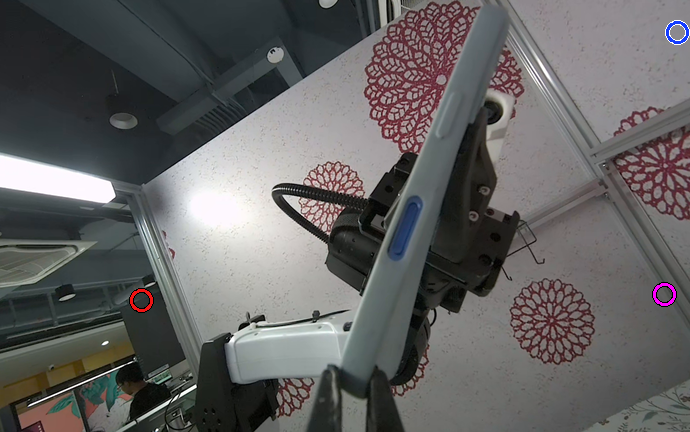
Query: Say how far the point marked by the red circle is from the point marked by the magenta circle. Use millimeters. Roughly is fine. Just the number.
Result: 1303
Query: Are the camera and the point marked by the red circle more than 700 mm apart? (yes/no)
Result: yes
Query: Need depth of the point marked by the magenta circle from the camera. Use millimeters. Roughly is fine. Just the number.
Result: 588
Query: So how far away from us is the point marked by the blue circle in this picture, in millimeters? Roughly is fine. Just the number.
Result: 396
